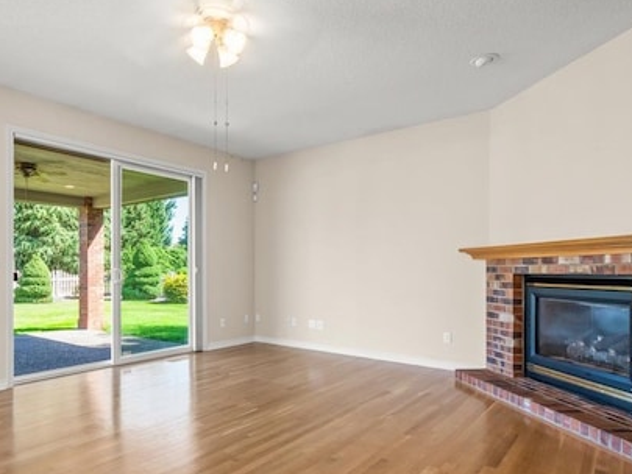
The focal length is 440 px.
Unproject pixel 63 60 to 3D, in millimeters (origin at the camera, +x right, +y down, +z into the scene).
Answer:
(-1975, -1383, 3192)

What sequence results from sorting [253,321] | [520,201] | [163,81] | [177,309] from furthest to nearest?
[253,321]
[177,309]
[520,201]
[163,81]

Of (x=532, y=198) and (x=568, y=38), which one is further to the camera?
(x=532, y=198)

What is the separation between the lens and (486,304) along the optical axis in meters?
4.64

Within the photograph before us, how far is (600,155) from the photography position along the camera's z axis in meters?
3.64

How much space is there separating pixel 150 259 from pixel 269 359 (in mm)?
1894

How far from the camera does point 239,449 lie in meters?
2.51

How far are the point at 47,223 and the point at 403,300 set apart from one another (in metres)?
5.14

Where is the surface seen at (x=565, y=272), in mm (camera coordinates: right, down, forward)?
(1901, 290, 3783)

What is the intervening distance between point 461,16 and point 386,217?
2621 millimetres

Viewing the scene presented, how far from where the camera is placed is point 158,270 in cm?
520

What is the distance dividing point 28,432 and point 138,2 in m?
2.84

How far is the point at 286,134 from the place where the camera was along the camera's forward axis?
5.41 metres

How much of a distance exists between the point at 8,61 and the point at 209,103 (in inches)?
69.5

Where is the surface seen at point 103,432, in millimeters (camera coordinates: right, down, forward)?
(-1410, 1302, 2635)

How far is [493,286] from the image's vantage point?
14.8 feet

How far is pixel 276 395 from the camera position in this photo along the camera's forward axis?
3.67 m

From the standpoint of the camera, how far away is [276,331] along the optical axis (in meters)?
6.23

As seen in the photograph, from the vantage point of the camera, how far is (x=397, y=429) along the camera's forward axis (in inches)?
119

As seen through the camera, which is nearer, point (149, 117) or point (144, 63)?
point (144, 63)

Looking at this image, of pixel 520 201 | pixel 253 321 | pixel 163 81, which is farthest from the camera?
pixel 253 321

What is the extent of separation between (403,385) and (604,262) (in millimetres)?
1836

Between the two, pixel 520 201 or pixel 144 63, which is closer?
pixel 144 63
